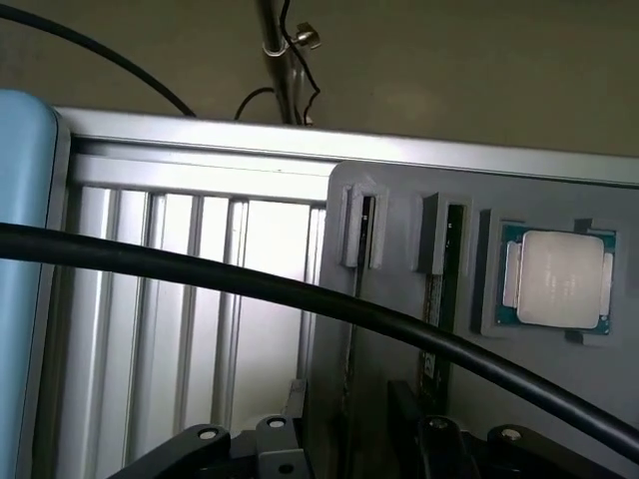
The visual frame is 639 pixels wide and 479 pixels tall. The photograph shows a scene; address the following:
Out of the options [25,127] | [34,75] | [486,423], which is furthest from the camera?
[34,75]

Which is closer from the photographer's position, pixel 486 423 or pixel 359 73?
pixel 486 423

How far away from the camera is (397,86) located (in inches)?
42.20

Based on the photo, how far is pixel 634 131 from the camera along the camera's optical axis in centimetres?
108.8

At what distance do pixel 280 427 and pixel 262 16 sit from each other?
0.32 meters

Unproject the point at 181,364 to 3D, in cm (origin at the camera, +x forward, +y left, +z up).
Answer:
(19.0, 6.7, -5.9)

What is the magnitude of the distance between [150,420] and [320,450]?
83 millimetres

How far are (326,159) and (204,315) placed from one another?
97 millimetres

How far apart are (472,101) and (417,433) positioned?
1.14m

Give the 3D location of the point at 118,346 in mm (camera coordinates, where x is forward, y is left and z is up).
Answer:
(188, 97, -50)

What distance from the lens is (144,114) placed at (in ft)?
0.63

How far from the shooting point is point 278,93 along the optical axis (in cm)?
47.0

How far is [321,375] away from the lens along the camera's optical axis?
18.5 cm

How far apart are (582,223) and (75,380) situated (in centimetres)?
25.3

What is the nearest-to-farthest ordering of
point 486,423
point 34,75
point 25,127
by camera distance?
point 25,127 → point 486,423 → point 34,75

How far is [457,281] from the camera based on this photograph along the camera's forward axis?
0.518ft

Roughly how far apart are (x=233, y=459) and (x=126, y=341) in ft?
0.38

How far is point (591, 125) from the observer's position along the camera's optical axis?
1.08m

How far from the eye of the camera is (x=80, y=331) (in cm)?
18.7

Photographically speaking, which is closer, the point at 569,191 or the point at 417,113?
the point at 569,191

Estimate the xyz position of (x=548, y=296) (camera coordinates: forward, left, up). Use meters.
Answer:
(0.173, -0.102, -0.023)

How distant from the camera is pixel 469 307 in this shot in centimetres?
18.5

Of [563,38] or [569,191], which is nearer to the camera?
[569,191]
